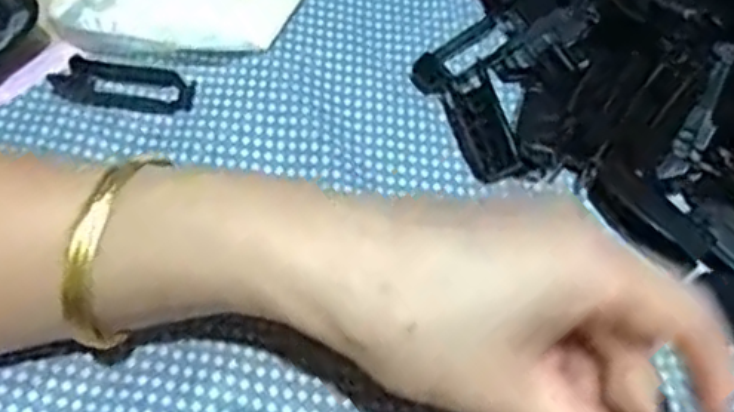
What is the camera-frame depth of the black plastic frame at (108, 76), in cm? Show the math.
Edges: (49, 75), (193, 99)
True size across the line of sight ≈ 5.9 cm
Apparent size = √((193 - 49)² + (99 - 75)²) = 146 px
Focal length ≈ 870 px
Distance = focal length · true size / apparent size = 870 · 5.9 / 146 = 35.2 cm
